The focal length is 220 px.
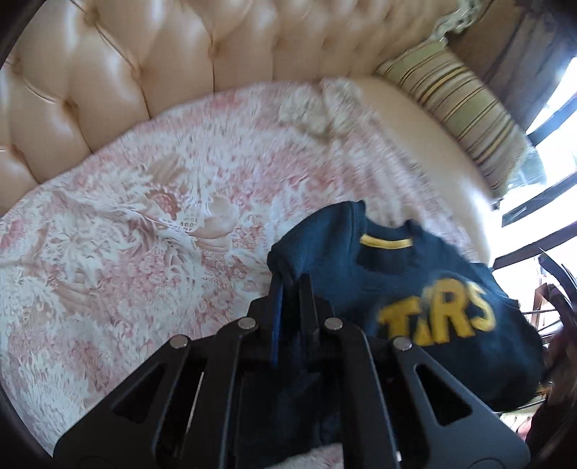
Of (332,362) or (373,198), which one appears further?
(373,198)

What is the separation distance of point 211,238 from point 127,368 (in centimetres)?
16.4

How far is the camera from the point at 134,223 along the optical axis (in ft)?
0.645

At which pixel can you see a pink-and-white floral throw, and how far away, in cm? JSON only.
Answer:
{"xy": [144, 234], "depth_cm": 19.6}

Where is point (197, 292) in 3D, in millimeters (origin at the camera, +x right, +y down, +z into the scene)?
(-83, 58, 187)

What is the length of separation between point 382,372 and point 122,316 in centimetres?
22.3

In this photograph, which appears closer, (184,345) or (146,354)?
(184,345)

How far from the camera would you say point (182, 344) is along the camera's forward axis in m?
0.067

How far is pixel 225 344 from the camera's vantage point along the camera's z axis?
69 millimetres

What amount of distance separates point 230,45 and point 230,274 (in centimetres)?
36.1

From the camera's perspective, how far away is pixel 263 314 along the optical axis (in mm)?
90

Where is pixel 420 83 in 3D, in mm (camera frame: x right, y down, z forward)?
(393, -431, 463)

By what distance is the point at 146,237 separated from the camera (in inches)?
7.69

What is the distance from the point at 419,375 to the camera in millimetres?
55

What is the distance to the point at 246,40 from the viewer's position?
275 mm

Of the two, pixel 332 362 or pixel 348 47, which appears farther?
pixel 348 47

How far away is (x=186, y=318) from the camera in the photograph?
0.569 ft
